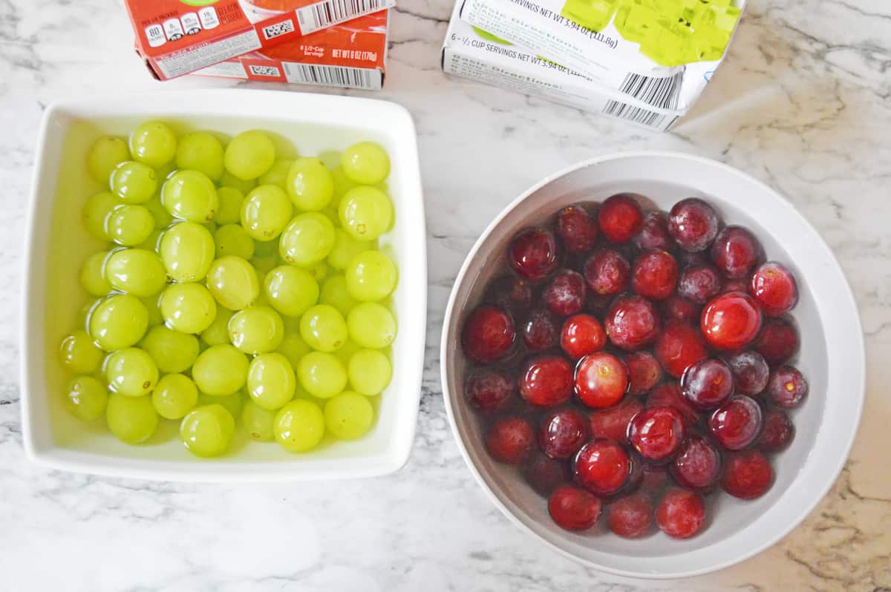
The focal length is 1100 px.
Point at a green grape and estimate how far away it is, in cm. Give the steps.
Location: (135, 271)
Endpoints: (105, 263), (165, 280)
Span in the image = √((165 − 105)² + (280 − 263)²) = 62 px
Actual span ≈ 2.6 cm
Depth = focal length × actual span / span in the image = 1100 × 2.6 / 62 = 46.1 cm
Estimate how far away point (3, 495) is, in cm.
50.2
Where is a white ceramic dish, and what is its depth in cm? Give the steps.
Location: (815, 362)
Endpoints: (615, 156), (748, 555)
Span in the image = √((748 − 615)² + (555 − 156)²) = 421 px
Actual span ≈ 16.8 cm
Depth = focal length × actual span / span in the image = 1100 × 16.8 / 421 = 43.9 cm
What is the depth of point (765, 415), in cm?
45.6
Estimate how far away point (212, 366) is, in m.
0.455
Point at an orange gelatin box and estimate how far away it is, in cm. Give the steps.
Location: (320, 57)
Endpoints: (195, 73), (386, 48)
Span in the image = √((386 − 195)² + (73 − 48)²) = 193 px
Actual span ≈ 8.3 cm
Depth = focal length × actual span / span in the image = 1100 × 8.3 / 193 = 47.3 cm
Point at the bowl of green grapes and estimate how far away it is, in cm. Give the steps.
Location: (224, 285)
Endpoints: (25, 343), (424, 232)
Span in the image = √((424 − 25)² + (343 − 232)²) = 414 px
Actual span ≈ 17.4 cm
Depth = focal length × actual span / span in the image = 1100 × 17.4 / 414 = 46.2 cm
